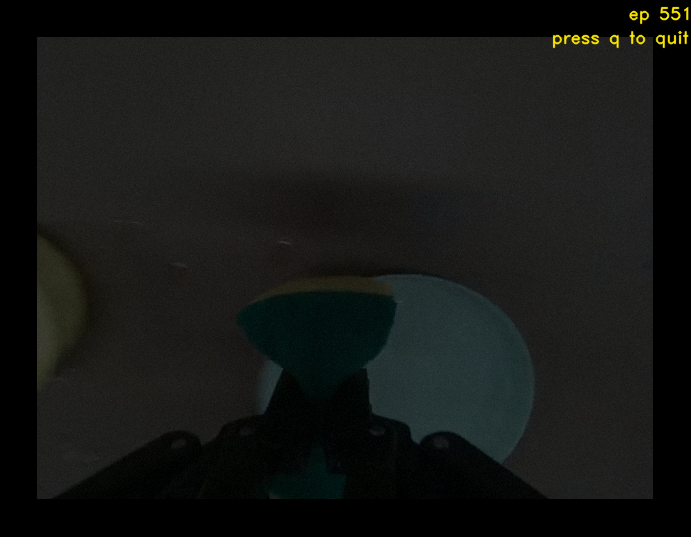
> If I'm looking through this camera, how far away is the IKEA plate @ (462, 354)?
approx. 10.3 inches
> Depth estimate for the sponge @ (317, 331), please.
approx. 5.1 inches
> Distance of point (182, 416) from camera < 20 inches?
yes
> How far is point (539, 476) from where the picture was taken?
approx. 11.6 inches
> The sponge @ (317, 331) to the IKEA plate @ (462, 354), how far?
approx. 6.5 inches
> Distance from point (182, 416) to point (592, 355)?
approx. 11.9 inches
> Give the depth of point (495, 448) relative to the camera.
approx. 10.6 inches
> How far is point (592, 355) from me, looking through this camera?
approx. 10.4 inches
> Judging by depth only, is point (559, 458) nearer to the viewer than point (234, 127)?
no
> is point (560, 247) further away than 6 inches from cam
yes
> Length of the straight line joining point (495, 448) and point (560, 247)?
approx. 5.9 inches
